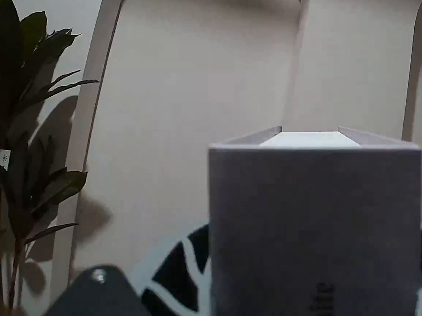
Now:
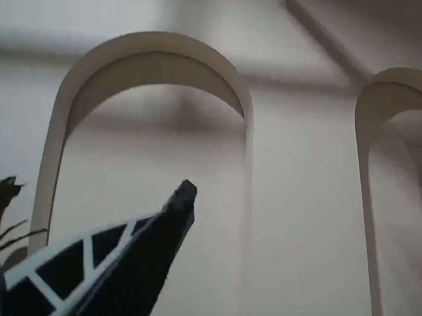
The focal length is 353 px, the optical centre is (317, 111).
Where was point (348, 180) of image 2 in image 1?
[395, 83]
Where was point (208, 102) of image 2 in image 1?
out of view
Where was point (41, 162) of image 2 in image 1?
[97, 17]
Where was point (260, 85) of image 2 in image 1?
out of view
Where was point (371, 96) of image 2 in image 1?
out of view
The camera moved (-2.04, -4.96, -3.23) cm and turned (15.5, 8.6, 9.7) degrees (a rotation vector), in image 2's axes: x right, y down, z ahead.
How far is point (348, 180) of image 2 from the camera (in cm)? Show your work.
Match in image 1: (395, 83)
Lens distortion: small
Without the rotation = (395, 83) rotated by (-15.5, -8.6, -9.7) degrees = (344, 170)
Parallax in y = 170 - 180 = -10 px
Pixels from centre = 170 - 111 = 59 px
Depth = (focal length * move down - pixels from centre * move ahead) / parallax = (353 * (-4.96) - 59 * (-3.23)) / (-10) = (-1750.88 - (-190.57)) / (-10) = -1560.31 / (-10) = 156.0 cm
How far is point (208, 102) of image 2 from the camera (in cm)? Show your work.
Match in image 1: out of view, so can't triangulate
Depth by eye ≈ 170.3 cm
